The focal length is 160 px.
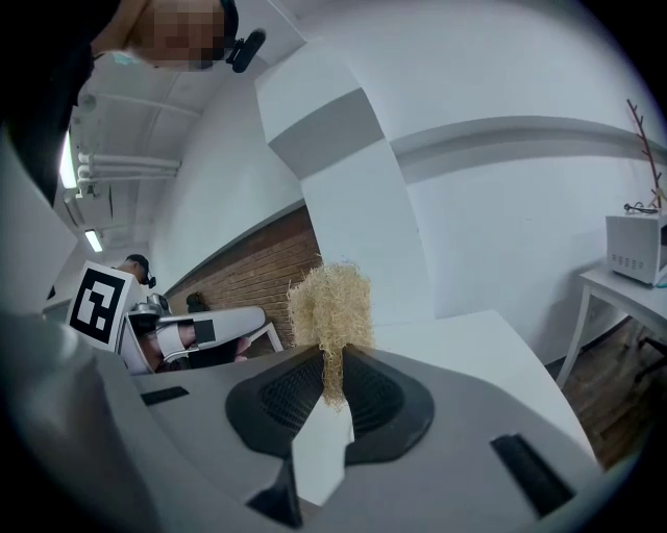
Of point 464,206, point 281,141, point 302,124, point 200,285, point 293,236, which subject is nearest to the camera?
point 302,124

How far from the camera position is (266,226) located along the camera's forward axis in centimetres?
99.2

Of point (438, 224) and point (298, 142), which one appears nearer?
point (298, 142)

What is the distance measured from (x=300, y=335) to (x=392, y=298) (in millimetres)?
536

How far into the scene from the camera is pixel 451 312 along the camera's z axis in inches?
25.53

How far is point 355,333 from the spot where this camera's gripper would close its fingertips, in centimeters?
2.3

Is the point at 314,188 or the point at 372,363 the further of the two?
the point at 314,188

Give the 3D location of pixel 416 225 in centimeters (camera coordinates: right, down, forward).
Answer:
(27.9, -14.9, 49.4)

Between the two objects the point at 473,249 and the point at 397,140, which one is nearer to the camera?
the point at 397,140

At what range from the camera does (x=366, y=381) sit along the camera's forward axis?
76 mm

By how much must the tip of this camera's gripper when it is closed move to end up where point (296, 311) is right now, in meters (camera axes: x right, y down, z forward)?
(-0.021, -0.021, 0.008)

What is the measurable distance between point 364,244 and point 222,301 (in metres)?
1.661

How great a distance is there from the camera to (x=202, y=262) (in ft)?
4.272

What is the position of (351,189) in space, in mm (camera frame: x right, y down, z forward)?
(65, -297, 556)

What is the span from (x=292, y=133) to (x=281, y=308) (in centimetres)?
104.2

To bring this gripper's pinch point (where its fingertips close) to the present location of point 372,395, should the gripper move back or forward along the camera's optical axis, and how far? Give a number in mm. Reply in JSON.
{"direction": "back", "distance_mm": 37}

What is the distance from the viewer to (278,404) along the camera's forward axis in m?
0.060

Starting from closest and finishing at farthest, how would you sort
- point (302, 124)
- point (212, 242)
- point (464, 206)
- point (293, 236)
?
point (302, 124) → point (464, 206) → point (293, 236) → point (212, 242)

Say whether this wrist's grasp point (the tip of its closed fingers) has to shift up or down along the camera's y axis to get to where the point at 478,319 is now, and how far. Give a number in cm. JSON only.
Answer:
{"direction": "down", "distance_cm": 11.7}

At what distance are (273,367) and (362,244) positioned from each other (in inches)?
21.78

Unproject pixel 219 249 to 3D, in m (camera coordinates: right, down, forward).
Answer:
(-0.908, -0.156, 1.088)

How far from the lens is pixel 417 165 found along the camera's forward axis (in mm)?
580

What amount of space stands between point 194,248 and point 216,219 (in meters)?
0.598

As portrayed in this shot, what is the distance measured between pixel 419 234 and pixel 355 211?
24.2 cm

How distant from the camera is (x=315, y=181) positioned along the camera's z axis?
606 mm

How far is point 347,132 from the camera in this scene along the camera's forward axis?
45.7cm

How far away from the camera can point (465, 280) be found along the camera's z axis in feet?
1.961
